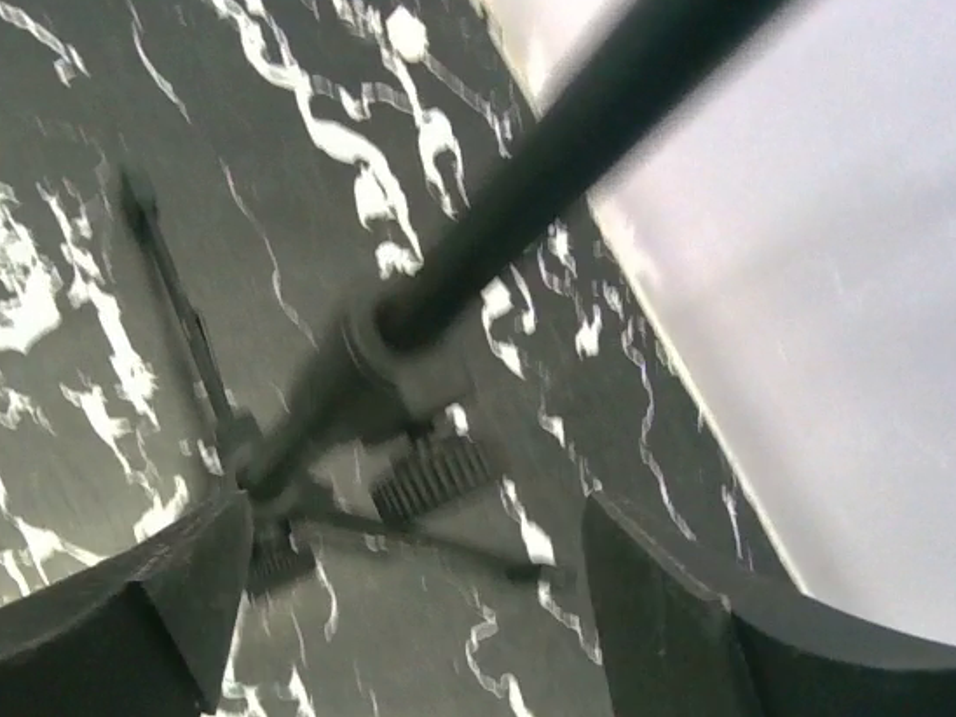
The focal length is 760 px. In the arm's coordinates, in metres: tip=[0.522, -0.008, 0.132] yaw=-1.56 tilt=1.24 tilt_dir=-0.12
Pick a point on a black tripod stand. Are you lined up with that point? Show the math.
Black tripod stand: pixel (505, 218)
Spot straight below the gripper: (297, 560)
Offset right in the picture: about -0.012 m, after correcting for the viewing angle (in raw pixels, the point is right of the landing spot)
Offset up in the picture: about 0.012 m
Picture right, in the arm's axes = (cos(yaw), sin(yaw)) = (cos(-1.56), sin(-1.56)) = (0.011, -1.000)
Picture up, in the arm's axes = (-sin(yaw), cos(yaw)) = (1.000, 0.011)
Move = offset right * picture right + offset up * picture up = -0.012 * (0.011, -1.000) + 0.012 * (1.000, 0.011) = (0.012, 0.012) m
New position = tip + move = (0.522, -0.008) + (0.012, 0.012) = (0.534, 0.004) m
Length of the move = sqrt(0.012^2 + 0.012^2) = 0.017 m
Lined up (within 0.02 m)? 0.017 < 0.02, so yes
